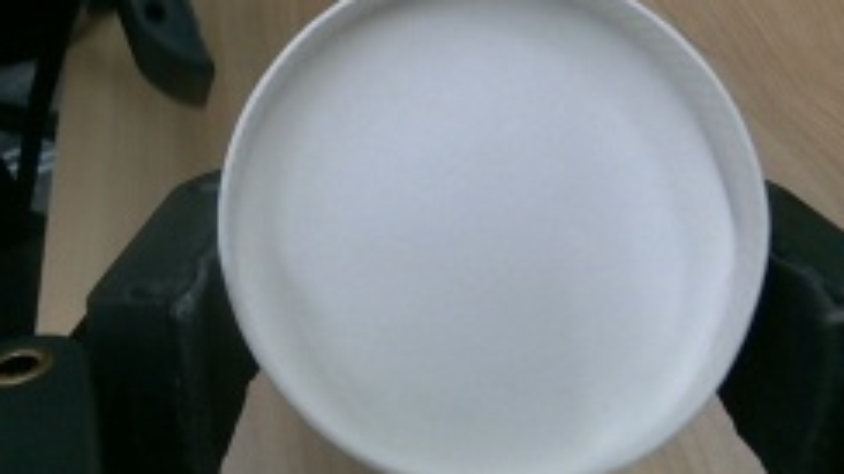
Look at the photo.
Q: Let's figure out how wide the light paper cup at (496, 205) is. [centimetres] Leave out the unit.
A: 5.3
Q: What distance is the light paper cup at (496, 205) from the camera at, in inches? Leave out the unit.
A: 3.0
